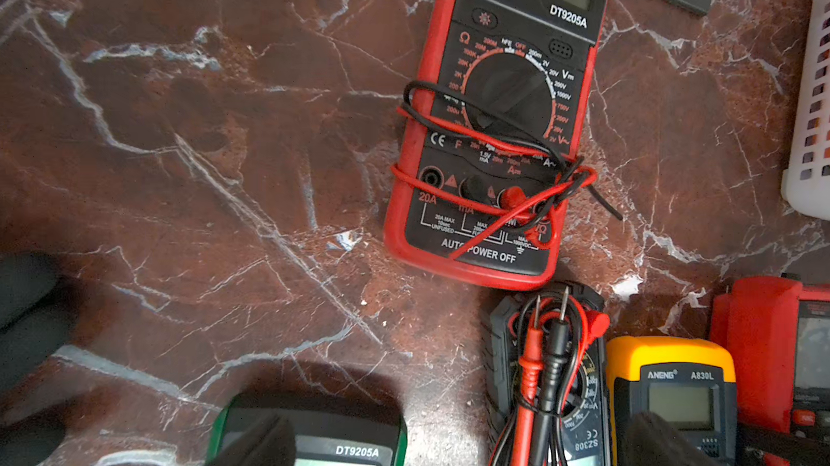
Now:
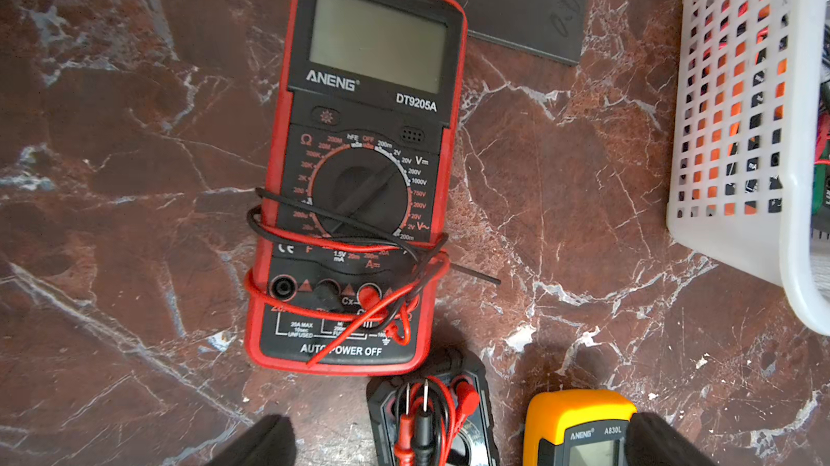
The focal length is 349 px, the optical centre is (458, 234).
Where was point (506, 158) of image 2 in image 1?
[628, 100]
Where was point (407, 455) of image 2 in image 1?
[534, 367]
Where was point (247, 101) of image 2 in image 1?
[395, 10]
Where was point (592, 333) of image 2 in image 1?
[698, 294]
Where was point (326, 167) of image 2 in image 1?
[480, 68]
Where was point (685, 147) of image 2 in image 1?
[815, 107]
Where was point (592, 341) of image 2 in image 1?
[697, 302]
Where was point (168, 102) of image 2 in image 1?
[325, 1]
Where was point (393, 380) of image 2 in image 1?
[516, 297]
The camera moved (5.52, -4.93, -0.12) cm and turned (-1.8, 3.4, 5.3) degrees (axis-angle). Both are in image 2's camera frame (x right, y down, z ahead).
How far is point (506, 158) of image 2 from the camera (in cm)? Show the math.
Match in image 1: (628, 100)
Lens distortion: small
Without the rotation = (628, 100) rotated by (1.8, -3.4, -5.3) degrees = (592, 77)
Disparity in x = 592 - 506 = 86 px
Pixels from centre = 592 - 458 = 134 px
Depth = (focal length × move right - pixels from centre × move ahead) / disparity = (349 × 5.52 - 134 × (-0.12)) / 86 = (1926.48 - (-16.08)) / 86 = 1942.56 / 86 = 22.6 cm
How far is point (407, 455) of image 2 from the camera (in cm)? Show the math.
Match in image 1: (534, 367)
Lens distortion: small, but non-square pixels can throw off triangulation
Estimated depth ≈ 16.4 cm
